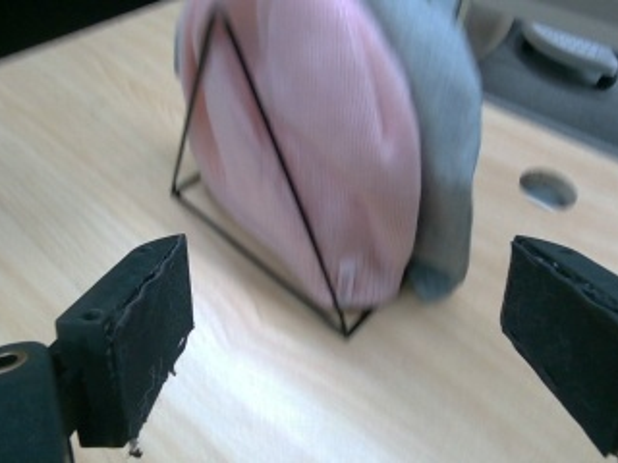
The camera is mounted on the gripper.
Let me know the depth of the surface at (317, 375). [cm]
Approximately 26.0 cm
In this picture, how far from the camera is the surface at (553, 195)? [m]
Approximately 0.370 m
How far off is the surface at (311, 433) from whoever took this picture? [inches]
Approximately 9.4 in
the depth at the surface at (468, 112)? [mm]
Approximately 204 mm
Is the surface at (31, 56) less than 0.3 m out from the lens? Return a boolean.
False
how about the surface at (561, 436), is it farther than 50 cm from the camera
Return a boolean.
False
